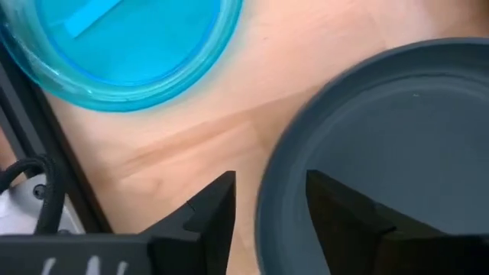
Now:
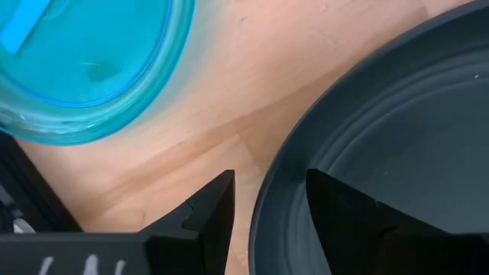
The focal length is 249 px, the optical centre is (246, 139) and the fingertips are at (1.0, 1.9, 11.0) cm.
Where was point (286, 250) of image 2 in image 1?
[280, 224]
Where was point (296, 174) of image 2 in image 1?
[290, 158]
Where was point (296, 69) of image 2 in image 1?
[298, 77]
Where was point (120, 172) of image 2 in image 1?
[144, 143]
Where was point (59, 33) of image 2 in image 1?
[118, 27]
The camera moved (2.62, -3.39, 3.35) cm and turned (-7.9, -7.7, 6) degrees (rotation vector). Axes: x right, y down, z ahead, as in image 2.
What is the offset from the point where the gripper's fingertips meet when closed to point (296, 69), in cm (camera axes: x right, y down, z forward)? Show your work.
In image 1: (298, 77)
Lens distortion: small
Corrected for the turn = (298, 77) rotated by (7.9, 7.7, -6) degrees = (328, 28)
Parallax in y = 28 - 69 = -41 px
Pixels from centre = 28 - 139 = -111 px
Depth = (focal length · move down - pixels from centre · move ahead) / parallax = (249 · (-3.39) - (-111) · 3.35) / (-41) = (-844.11 - (-371.85)) / (-41) = -472.26 / (-41) = 11.5 cm
Right of the camera = (x - centre x) · depth / focal length = (296 - 246) · 11.5 / 249 = 2.3 cm
Down from the camera = (y - centre y) · depth / focal length = (69 - 139) · 11.5 / 249 = -3.2 cm
From the fingertips = (right, down, depth) - fingertips = (2.3, -3.2, 11.5) - (1.0, 1.9, 11.0) = (1.3, -5.1, 0.5) cm
Between the fingers? no
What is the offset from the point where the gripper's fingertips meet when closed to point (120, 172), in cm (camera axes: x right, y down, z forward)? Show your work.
In image 1: (144, 143)
Lens distortion: small
Corrected for the turn = (144, 143) rotated by (7.9, 7.7, -6) degrees = (180, 118)
Parallax in x = 180 - 120 = 60 px
Pixels from centre = 180 - 246 = -66 px
Depth = (focal length · move right - pixels from centre · move ahead) / parallax = (249 · 2.62 - (-66) · 3.35) / 60 = (652.38 - (-221.1)) / 60 = 873.48 / 60 = 14.6 cm
Right of the camera = (x - centre x) · depth / focal length = (120 - 246) · 14.6 / 249 = -7.4 cm
Down from the camera = (y - centre y) · depth / focal length = (172 - 139) · 14.6 / 249 = 1.9 cm
From the fingertips = (right, down, depth) - fingertips = (-7.4, 1.9, 14.6) - (1.0, 1.9, 11.0) = (-8.4, 0.0, 3.6) cm
Between the fingers? no
